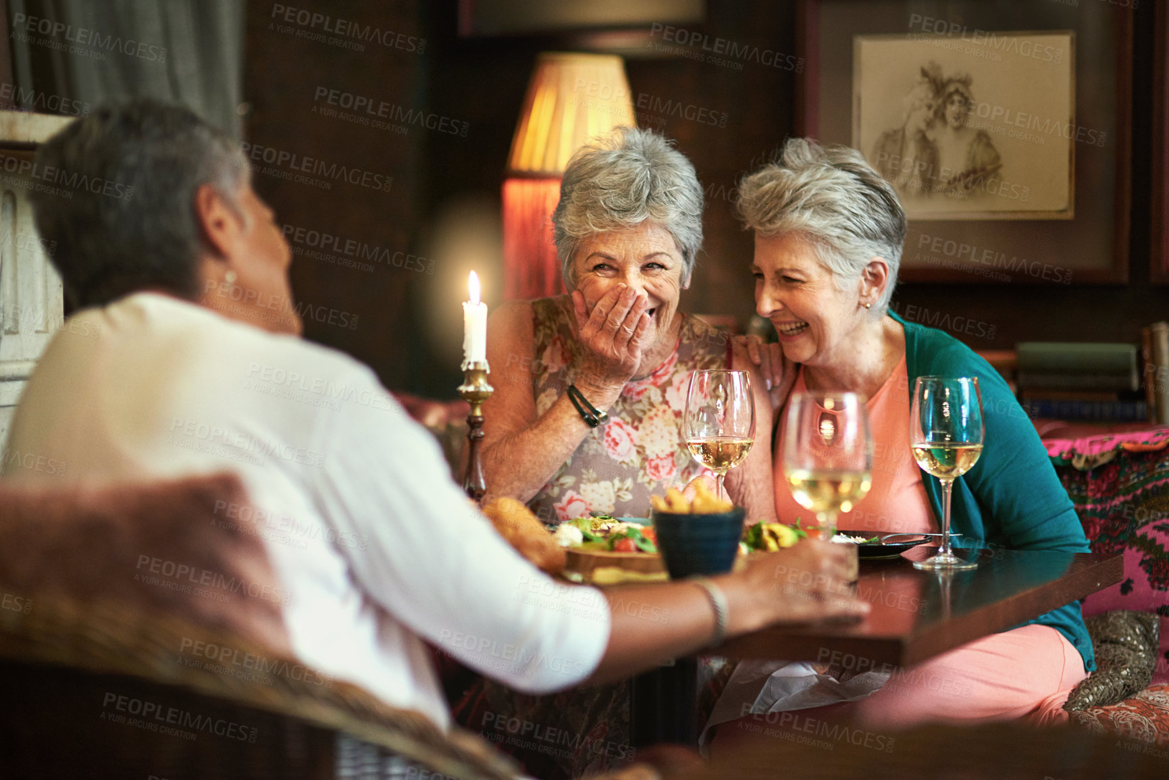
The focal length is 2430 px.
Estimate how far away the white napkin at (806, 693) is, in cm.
296.5
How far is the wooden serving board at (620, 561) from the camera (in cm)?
256.5
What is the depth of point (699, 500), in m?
2.546
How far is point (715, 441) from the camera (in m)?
2.795
